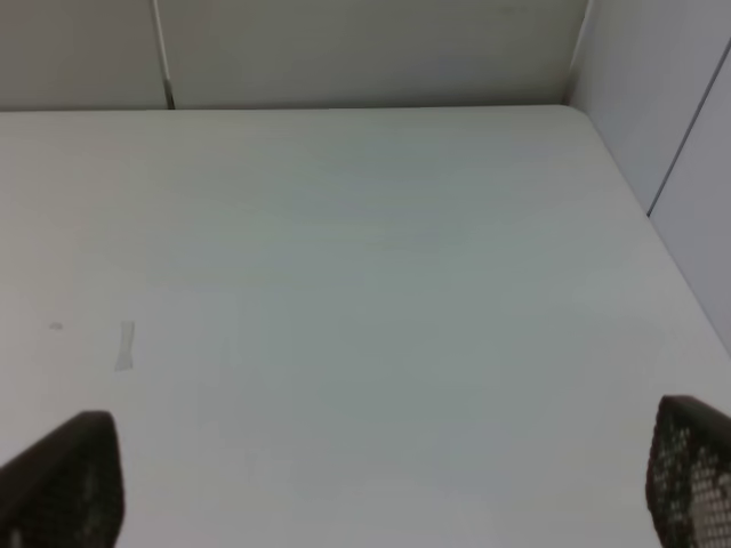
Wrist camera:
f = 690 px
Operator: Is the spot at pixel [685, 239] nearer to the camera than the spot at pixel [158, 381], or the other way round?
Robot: The spot at pixel [158, 381] is in front.
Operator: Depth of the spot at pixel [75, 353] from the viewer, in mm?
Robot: 451 millimeters from the camera.
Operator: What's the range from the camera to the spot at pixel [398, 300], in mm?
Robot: Roughly 502 millimeters.
